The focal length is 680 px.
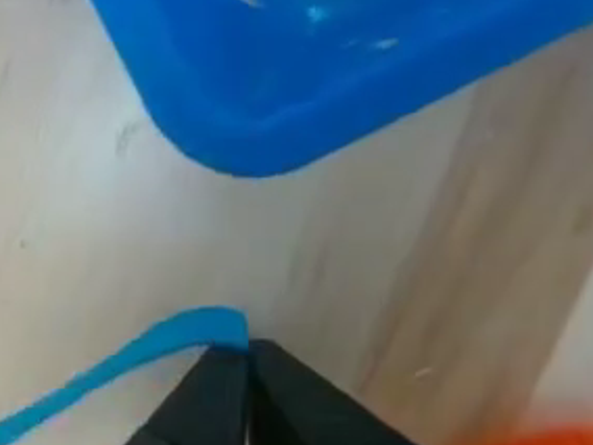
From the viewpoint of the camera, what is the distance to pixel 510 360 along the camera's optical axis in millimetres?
109

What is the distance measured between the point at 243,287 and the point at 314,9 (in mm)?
42

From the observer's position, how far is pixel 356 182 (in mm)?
104

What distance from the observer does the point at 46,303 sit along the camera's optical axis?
10.3 cm

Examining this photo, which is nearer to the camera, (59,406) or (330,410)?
(330,410)

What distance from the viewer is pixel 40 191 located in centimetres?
10.1

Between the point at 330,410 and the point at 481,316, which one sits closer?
the point at 330,410

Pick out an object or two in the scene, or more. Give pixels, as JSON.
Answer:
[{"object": "thin blue rubber band", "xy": [61, 404]}]

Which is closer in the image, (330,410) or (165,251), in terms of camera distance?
(330,410)

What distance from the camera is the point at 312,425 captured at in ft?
0.25

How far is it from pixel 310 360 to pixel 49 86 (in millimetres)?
58

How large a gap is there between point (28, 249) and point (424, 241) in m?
0.06

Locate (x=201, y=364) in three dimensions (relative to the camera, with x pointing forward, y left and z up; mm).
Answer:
(94, 14, -20)

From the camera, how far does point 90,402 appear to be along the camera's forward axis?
0.11m

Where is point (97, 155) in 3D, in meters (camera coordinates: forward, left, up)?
(0.101, 0.031, 0.010)

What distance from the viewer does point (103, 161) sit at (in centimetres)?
10.1

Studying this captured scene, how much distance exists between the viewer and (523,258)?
107mm
